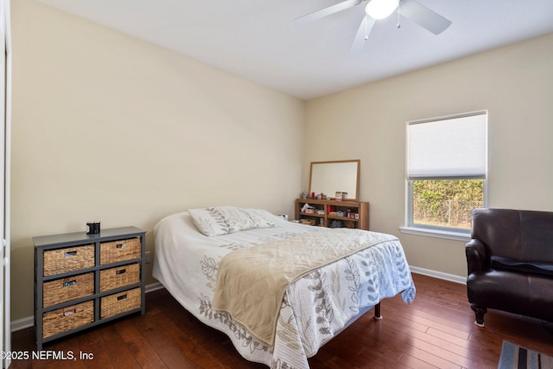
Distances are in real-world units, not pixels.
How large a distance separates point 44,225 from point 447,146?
14.5 ft

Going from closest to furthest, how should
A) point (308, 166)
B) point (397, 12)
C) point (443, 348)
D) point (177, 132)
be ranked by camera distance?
point (443, 348), point (397, 12), point (177, 132), point (308, 166)

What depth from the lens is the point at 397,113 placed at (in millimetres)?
3666

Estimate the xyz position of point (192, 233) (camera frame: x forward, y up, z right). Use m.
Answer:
(2.56, -0.49, -0.84)

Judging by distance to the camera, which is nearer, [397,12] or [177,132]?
[397,12]

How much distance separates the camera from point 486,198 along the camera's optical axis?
2.98 metres

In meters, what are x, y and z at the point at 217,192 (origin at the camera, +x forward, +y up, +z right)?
(3.49, -0.11, -0.81)

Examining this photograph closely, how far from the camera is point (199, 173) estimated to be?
10.8 feet

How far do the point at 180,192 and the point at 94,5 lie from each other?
1931mm

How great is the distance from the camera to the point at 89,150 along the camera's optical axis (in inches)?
97.4

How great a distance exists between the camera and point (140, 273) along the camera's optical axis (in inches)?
92.7

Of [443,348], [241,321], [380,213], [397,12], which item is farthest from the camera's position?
[380,213]

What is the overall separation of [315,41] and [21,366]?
3641mm

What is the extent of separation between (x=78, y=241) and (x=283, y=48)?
9.02 feet

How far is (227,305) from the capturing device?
1.68 meters

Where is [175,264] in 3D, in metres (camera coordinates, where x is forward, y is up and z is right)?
(2.34, -0.73, -0.92)

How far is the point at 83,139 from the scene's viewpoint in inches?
96.3

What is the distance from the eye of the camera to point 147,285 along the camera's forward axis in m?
2.87

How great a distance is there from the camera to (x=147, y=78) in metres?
2.86

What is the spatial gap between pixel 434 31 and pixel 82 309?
3590 millimetres

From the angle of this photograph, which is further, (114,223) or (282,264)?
(114,223)

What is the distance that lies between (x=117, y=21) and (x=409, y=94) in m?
3.57

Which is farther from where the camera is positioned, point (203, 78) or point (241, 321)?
point (203, 78)
